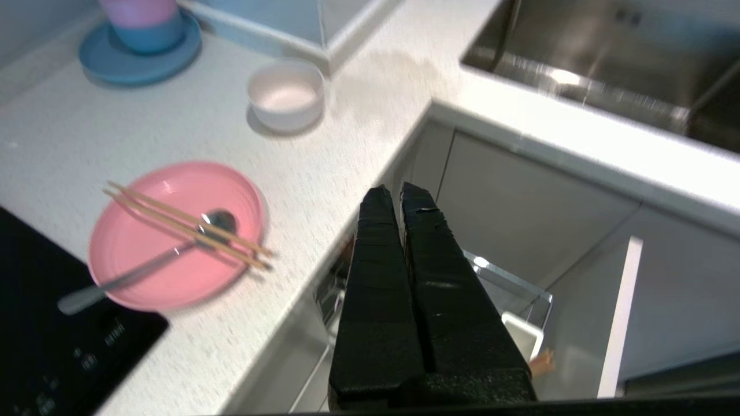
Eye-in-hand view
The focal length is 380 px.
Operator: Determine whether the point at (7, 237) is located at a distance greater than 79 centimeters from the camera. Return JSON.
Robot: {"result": false}
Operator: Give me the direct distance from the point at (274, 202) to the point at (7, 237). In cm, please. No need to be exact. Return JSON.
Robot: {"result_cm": 33}
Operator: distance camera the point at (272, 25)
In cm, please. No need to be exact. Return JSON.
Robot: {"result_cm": 62}
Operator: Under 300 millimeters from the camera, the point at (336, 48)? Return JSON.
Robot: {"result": false}
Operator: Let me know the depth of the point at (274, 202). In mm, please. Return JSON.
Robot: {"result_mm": 496}
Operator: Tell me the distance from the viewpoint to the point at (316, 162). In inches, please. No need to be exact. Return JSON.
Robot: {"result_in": 21}
